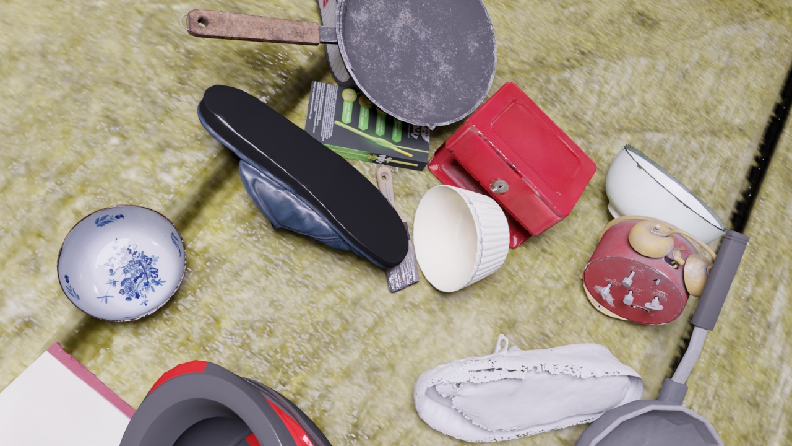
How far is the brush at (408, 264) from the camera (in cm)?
65.6
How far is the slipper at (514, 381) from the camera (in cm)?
60.3
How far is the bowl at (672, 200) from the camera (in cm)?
69.6
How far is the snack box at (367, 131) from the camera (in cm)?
68.2
